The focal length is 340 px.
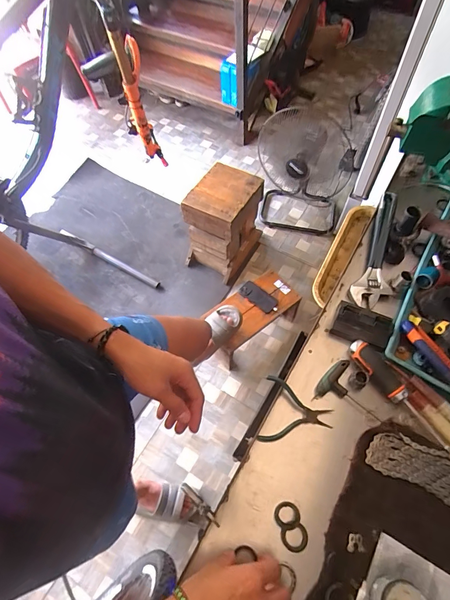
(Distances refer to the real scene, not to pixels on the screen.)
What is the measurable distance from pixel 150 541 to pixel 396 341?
1144 millimetres

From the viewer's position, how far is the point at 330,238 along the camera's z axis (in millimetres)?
1873

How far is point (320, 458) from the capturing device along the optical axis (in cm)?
51.6

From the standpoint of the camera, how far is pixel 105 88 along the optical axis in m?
2.429

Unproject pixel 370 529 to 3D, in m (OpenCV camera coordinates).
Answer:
(0.201, 0.316, 0.462)

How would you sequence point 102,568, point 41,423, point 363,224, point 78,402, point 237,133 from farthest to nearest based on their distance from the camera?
point 237,133 > point 102,568 > point 363,224 > point 78,402 > point 41,423

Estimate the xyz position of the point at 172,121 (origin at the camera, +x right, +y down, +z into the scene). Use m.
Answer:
(-0.373, -1.276, 2.395)

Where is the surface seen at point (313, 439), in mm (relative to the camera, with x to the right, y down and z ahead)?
(139, 222, 530)

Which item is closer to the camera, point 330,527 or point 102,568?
point 330,527

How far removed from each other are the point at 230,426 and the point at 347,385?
92.4 cm

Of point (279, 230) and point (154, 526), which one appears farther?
point (279, 230)

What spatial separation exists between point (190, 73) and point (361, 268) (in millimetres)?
2245

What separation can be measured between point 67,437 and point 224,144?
2261mm

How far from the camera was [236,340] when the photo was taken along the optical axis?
134.9 centimetres

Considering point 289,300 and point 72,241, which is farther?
point 72,241

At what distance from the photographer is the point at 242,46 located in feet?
5.796

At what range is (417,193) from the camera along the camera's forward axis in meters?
0.812

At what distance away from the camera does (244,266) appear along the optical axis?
1902mm

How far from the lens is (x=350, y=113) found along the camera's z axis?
2402mm

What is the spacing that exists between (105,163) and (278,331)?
1.679 m

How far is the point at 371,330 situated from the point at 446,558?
0.325 m

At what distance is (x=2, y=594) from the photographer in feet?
1.348

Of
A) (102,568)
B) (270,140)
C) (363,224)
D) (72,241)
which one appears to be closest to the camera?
(363,224)
